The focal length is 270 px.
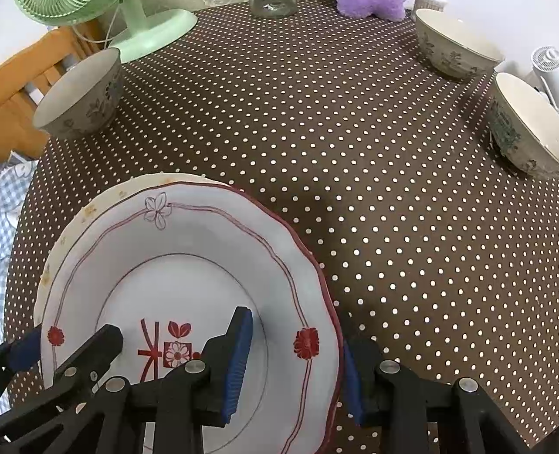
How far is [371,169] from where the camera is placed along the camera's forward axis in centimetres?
20.2

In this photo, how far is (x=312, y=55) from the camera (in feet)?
0.89

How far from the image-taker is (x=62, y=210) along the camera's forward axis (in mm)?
202

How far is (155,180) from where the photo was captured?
13.8cm

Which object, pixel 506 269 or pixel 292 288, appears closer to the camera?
pixel 292 288

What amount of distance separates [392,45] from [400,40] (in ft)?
0.10

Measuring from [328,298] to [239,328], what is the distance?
0.04 m

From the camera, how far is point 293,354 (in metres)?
0.09

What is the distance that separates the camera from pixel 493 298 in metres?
0.15

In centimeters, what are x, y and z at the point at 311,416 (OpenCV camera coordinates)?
(1.1, 6.8, 7.9)

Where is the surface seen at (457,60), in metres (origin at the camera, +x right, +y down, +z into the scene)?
(0.197, -0.194, 0.210)

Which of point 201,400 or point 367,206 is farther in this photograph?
point 367,206

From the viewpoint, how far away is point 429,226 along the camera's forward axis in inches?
7.14

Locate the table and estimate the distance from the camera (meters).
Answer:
(421, 254), 0.173 meters

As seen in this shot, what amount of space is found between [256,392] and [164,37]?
17.71 inches

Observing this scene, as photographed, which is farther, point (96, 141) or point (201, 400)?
point (96, 141)

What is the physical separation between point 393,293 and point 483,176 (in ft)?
0.51

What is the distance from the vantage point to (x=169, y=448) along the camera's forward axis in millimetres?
41
